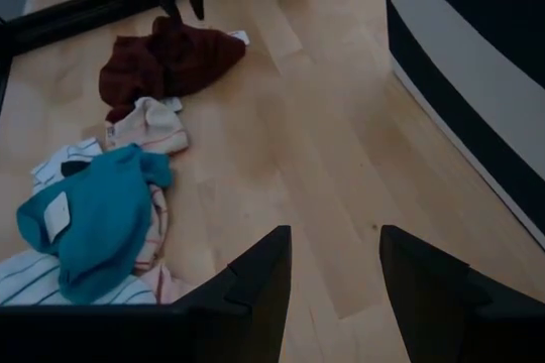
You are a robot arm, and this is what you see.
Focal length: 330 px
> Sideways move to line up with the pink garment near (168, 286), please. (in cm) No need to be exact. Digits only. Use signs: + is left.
13
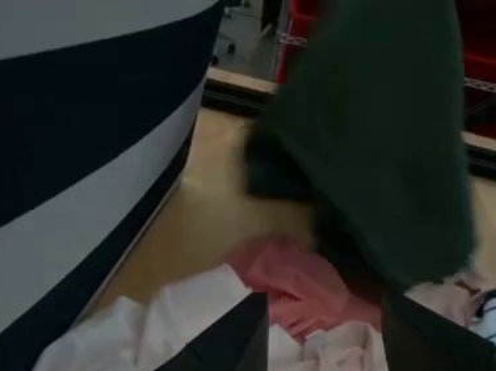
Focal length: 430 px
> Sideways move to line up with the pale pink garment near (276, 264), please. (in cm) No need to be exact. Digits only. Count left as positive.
2
